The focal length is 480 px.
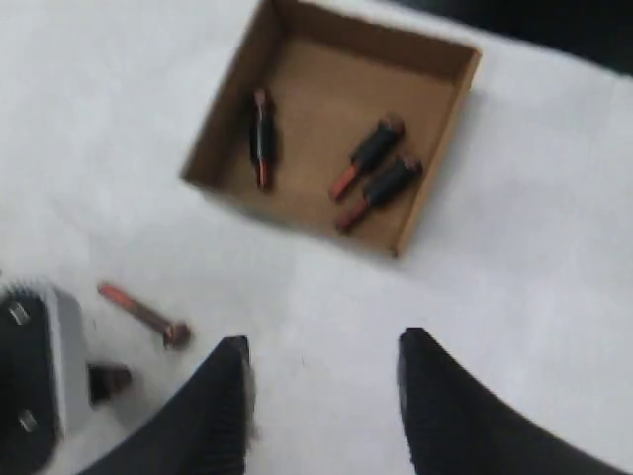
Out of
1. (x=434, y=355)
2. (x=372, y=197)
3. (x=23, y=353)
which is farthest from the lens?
(x=372, y=197)

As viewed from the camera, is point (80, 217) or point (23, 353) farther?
point (80, 217)

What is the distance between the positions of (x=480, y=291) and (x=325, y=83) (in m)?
0.180

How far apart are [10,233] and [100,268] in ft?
0.226

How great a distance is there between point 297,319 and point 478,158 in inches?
6.56

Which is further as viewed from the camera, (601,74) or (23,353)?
(601,74)

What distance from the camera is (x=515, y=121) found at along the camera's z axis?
34.2 cm

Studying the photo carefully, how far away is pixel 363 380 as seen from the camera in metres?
0.323

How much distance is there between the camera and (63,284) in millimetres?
335

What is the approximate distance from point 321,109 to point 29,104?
0.212m

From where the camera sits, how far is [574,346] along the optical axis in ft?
1.056

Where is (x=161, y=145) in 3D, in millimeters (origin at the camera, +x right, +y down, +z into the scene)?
(-114, -50, 346)

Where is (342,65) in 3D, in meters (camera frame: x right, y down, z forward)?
(0.015, -0.108, 0.349)

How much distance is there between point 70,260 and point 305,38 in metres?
0.226

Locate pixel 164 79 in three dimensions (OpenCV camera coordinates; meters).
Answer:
(-0.114, -0.099, 0.354)

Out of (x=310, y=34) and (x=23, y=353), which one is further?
(x=310, y=34)

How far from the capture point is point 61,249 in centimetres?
33.8

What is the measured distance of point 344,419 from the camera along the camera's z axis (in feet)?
1.055

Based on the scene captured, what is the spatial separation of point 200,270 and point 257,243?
0.043 m

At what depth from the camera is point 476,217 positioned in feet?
1.093

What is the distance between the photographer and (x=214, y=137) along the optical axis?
32.3 centimetres

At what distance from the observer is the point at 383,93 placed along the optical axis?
13.59 inches

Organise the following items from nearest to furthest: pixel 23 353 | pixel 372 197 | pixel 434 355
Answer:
pixel 434 355
pixel 23 353
pixel 372 197
